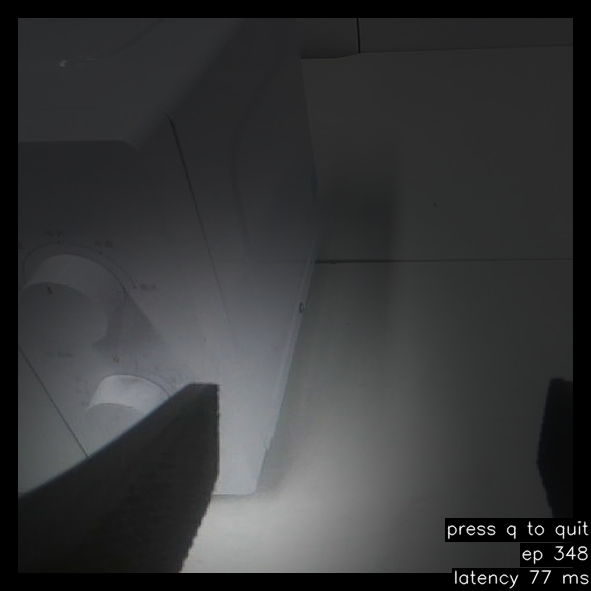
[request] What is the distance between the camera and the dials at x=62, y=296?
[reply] 238 millimeters
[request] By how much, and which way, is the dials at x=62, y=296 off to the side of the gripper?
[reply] 127 millimeters to the left
